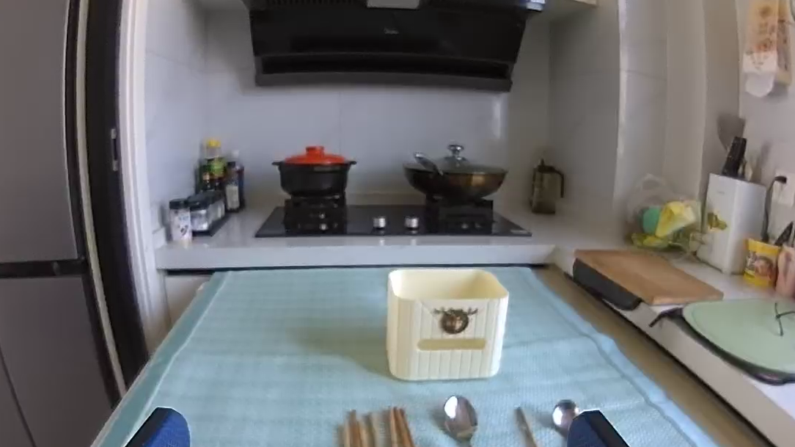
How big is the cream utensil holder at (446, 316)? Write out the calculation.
Actual size ≈ 15.9 cm
Edges: (387, 324), (504, 324)
Apparent size = 504 − 387 = 117 px
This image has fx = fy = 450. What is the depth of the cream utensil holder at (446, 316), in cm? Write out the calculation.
Depth = focal length × actual size ÷ apparent size = 450 × 15.9 ÷ 117 = 61.2 cm
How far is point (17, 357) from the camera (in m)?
1.022
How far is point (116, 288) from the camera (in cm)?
97.3
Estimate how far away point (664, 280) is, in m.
0.788
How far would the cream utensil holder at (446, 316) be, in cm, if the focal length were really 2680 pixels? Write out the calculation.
Depth = focal length × actual size ÷ apparent size = 2680 × 15.9 ÷ 117 = 364.2 cm
